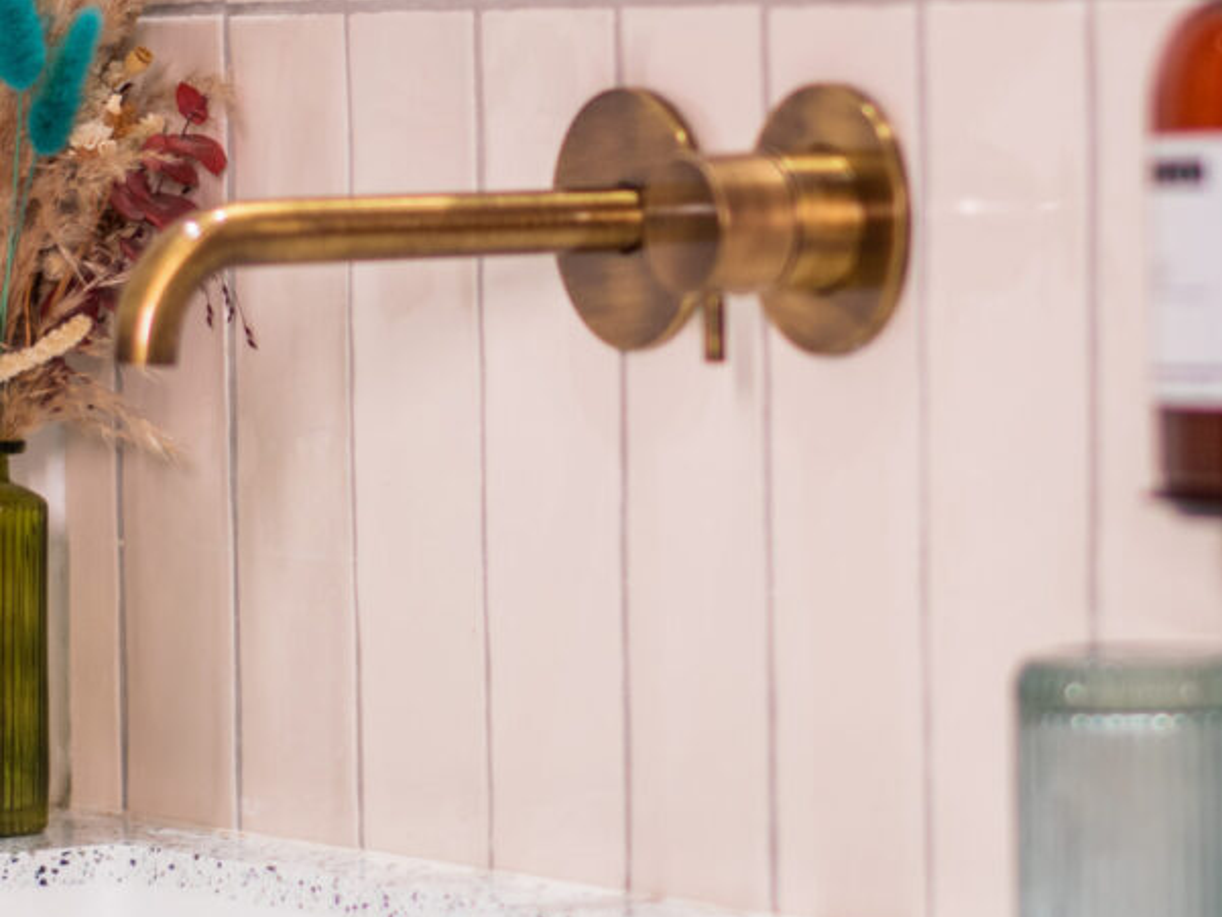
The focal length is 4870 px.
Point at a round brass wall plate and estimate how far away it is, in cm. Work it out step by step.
Pixel: (877, 204)
Edge pixels: (842, 84), (848, 348)
Size in the image = sqrt((848 - 842)**2 + (348 - 84)**2) = 264 px
Actual size ~ 8.0 cm
Distance from the camera = focal length * actual size / size in the image = 4870 * 8.0 / 264 = 147.6 cm
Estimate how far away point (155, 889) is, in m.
1.63
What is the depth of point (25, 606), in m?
1.68
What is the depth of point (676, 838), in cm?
153.7
